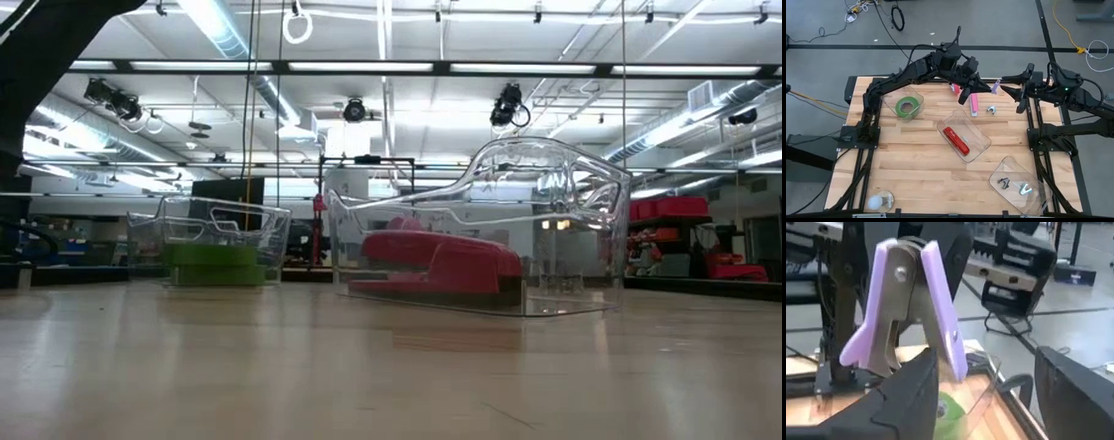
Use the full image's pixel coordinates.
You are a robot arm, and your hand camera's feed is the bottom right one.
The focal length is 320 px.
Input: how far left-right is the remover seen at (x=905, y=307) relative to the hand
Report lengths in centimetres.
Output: 2.9 left
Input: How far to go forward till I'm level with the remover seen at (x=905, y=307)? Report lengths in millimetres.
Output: 8
